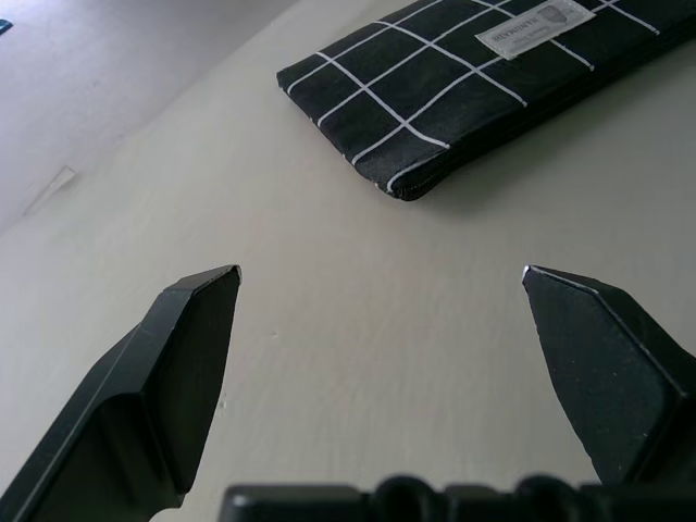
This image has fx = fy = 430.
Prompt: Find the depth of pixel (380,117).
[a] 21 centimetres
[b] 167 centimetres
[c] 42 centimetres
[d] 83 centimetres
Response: [a] 21 centimetres

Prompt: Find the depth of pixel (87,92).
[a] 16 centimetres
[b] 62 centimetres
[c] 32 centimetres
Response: [c] 32 centimetres

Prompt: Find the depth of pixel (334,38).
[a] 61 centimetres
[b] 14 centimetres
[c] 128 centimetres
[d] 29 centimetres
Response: [d] 29 centimetres

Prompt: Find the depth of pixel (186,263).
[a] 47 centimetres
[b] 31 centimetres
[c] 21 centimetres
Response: [c] 21 centimetres

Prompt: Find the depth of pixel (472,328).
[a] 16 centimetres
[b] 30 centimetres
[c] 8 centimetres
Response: [a] 16 centimetres

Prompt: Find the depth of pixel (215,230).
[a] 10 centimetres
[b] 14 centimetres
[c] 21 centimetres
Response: [c] 21 centimetres

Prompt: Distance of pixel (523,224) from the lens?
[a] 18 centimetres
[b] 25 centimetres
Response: [a] 18 centimetres

